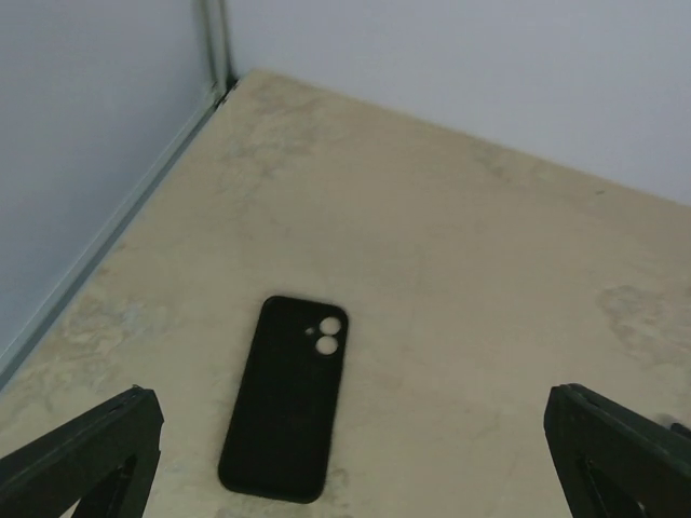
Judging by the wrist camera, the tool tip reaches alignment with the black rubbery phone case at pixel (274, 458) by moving down.
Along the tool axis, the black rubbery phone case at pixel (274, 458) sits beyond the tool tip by 14 cm.
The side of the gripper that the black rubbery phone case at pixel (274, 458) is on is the left.
